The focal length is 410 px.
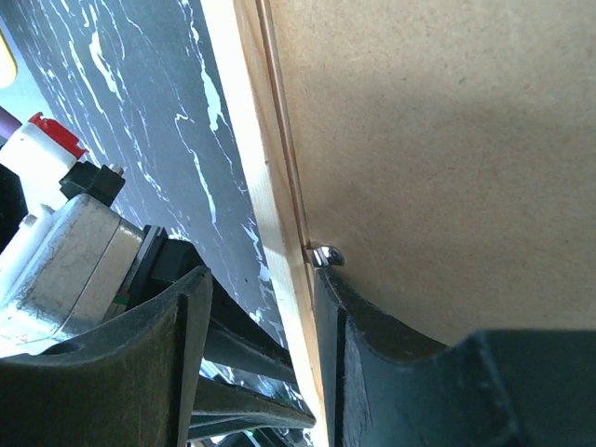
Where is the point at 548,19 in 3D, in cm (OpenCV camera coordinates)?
(4.1, -3.4, 6.8)

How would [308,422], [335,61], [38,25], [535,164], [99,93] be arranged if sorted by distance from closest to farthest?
[535,164]
[335,61]
[308,422]
[99,93]
[38,25]

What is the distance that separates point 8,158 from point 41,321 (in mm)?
55

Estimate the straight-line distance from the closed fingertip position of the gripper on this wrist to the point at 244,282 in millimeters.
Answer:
109

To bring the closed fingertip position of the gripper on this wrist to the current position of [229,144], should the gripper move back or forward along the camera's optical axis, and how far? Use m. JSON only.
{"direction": "forward", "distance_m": 0.029}

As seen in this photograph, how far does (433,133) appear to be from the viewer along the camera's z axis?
94 millimetres

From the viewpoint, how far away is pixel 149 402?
0.246ft

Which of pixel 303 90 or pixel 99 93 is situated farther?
pixel 99 93

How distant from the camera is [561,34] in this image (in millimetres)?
67

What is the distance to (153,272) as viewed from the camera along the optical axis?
0.167 meters

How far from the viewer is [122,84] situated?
0.783ft

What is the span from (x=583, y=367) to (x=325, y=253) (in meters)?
0.116

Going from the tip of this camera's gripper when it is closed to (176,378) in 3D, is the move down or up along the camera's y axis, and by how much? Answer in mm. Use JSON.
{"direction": "down", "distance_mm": 18}

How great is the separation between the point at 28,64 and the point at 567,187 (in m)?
0.503

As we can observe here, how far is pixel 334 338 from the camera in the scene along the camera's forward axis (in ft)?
0.313

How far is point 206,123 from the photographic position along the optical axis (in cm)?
18.5

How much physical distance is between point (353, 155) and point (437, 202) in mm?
27

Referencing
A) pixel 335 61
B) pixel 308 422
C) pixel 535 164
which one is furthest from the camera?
pixel 308 422

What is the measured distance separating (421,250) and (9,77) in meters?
0.419

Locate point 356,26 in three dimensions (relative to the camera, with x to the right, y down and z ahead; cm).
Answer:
(1.3, -4.6, 9.4)

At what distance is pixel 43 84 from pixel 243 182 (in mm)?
357

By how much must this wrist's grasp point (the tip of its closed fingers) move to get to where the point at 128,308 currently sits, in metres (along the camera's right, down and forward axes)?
(-0.052, 0.014, 0.003)

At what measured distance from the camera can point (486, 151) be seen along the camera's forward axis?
87mm

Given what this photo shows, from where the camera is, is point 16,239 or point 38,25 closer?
point 16,239

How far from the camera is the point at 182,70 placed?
176 mm

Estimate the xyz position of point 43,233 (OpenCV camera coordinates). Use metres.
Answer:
(-0.078, 0.003, 0.120)
